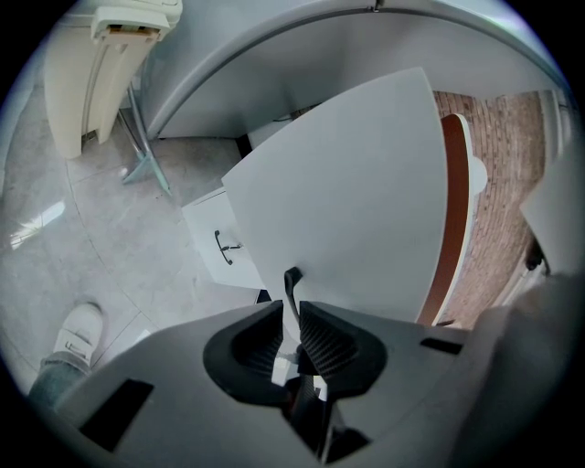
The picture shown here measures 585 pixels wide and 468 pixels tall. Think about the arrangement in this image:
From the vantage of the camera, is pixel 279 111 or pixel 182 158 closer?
pixel 182 158

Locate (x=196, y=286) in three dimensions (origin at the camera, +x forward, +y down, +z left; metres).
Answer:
(0.441, 0.202, 0.359)

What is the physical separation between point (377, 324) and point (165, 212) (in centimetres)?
57.4

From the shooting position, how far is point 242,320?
0.071m

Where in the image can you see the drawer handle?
[291,281]

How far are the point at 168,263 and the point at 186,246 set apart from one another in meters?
0.088

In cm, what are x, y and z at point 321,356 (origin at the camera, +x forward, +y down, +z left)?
(7.6, 8.6, -2.0)

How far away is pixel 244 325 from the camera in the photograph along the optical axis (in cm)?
6.5

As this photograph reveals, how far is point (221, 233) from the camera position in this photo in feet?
1.239

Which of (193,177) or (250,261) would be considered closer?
(250,261)

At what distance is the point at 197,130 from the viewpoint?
1.372 ft

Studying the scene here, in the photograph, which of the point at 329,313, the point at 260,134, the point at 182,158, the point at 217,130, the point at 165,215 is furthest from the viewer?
the point at 260,134

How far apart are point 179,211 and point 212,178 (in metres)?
0.227

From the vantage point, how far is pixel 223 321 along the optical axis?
0.068m

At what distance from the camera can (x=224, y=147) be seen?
0.625 metres

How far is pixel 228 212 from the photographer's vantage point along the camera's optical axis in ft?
1.104

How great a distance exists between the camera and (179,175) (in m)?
0.411

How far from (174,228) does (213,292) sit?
0.982 ft
